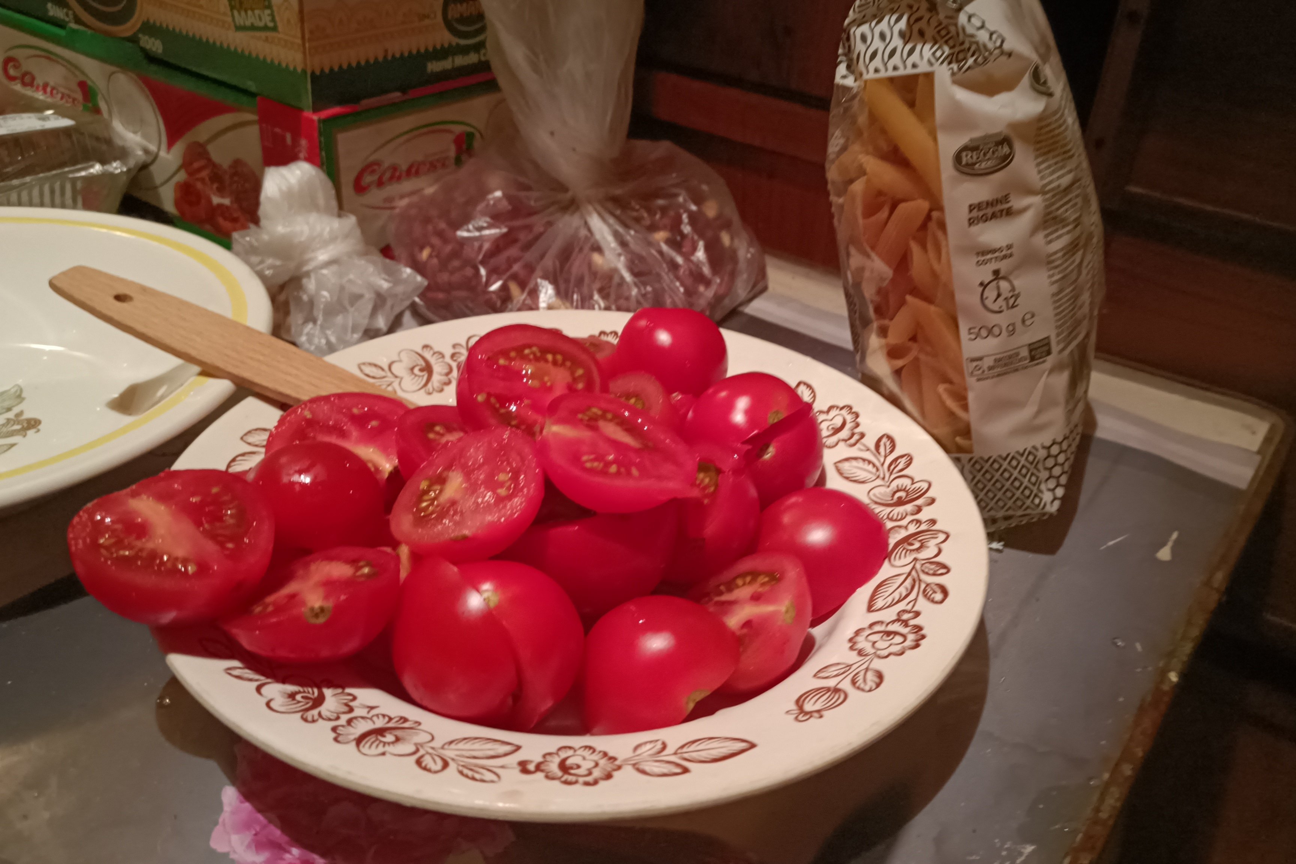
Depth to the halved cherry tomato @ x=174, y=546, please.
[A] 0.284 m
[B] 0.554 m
A
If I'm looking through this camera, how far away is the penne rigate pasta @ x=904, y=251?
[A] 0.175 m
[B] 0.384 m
B
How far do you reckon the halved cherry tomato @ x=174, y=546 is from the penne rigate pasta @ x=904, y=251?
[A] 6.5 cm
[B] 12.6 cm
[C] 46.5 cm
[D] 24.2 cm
D
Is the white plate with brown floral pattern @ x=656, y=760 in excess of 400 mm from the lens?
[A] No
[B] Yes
A
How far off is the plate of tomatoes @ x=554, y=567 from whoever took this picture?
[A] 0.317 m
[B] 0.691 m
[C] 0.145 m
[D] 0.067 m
A
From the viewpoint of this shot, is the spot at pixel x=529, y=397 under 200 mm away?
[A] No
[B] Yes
A
